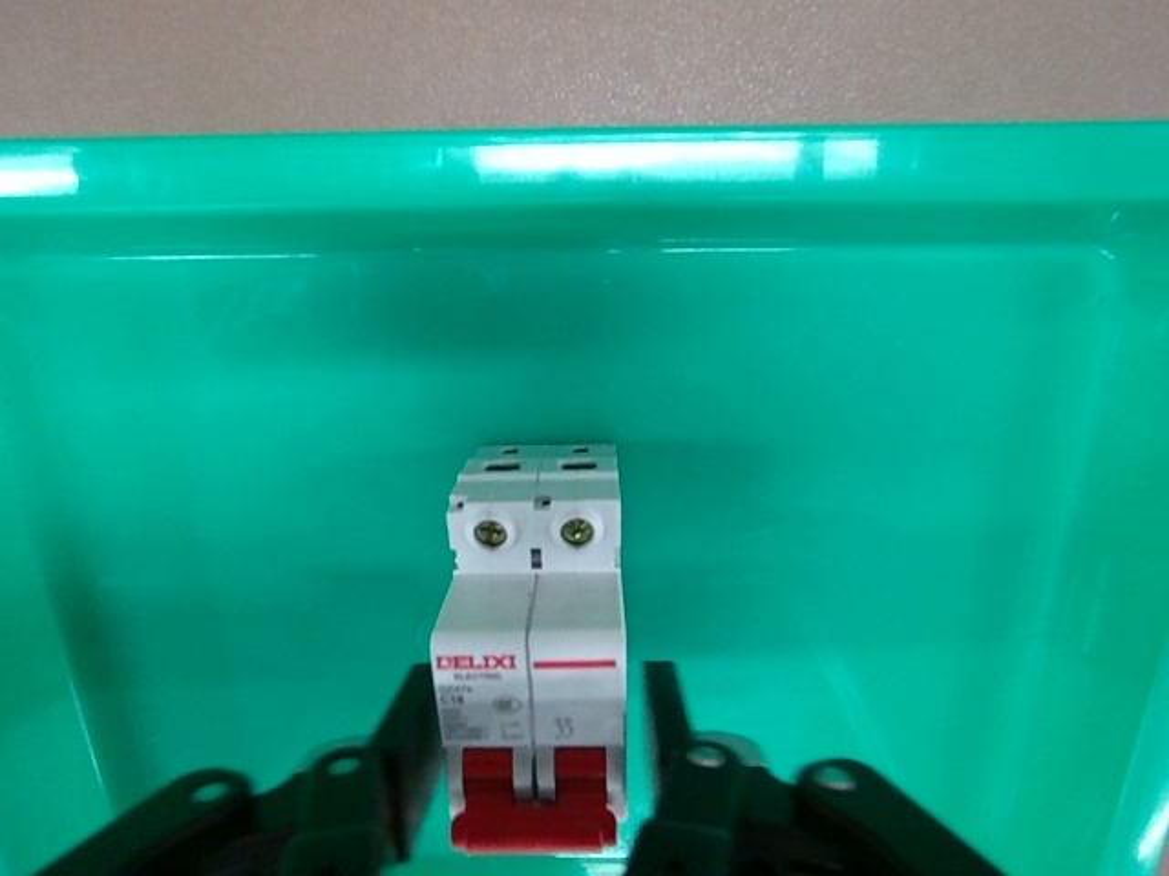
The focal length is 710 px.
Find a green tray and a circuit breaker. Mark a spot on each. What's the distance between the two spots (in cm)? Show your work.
Green tray: at (866, 354), depth ≈ 17.6 cm
Circuit breaker: at (530, 630), depth ≈ 13.1 cm
Difference in the image plane ≈ 9.8 cm
Depth difference = 17.6 − 13.1 = 4.5 cm
Distance = √(difference in the image plane² + depth difference²) = √(9.8² + 4.5²) = 10.8 cm
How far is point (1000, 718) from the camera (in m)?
0.211
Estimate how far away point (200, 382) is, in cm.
18.1
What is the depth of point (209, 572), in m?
0.199
